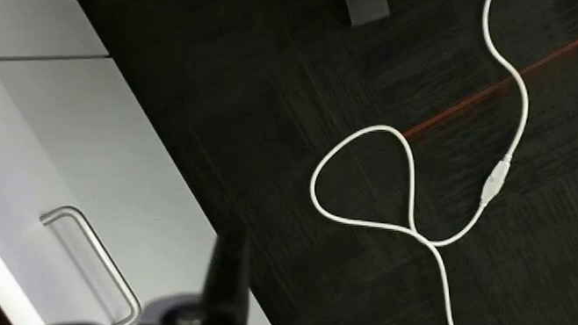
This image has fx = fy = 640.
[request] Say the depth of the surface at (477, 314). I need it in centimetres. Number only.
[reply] 131.3
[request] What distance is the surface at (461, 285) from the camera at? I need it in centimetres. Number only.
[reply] 130.0
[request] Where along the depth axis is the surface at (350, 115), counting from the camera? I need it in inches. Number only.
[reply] 48.4
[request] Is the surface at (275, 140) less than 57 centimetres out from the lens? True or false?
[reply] False.
